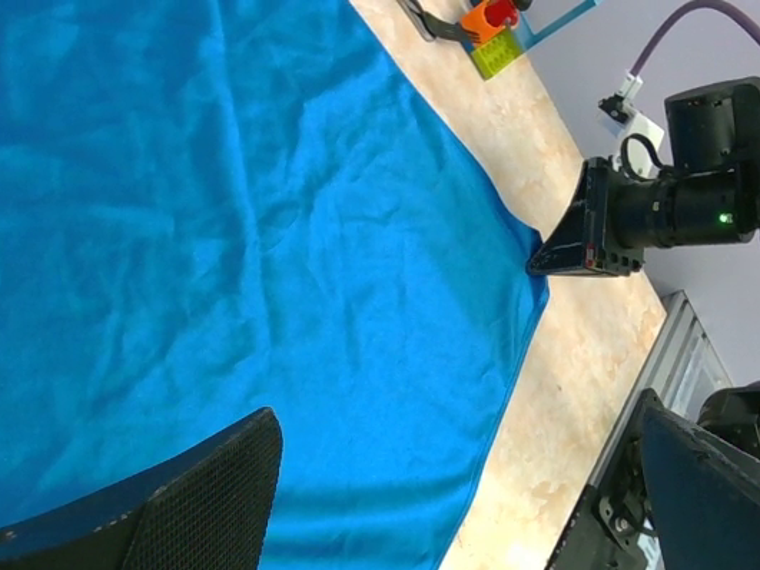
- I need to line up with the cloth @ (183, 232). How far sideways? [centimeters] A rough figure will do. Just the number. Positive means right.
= -17
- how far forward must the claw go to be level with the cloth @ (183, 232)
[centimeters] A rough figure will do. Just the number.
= 21
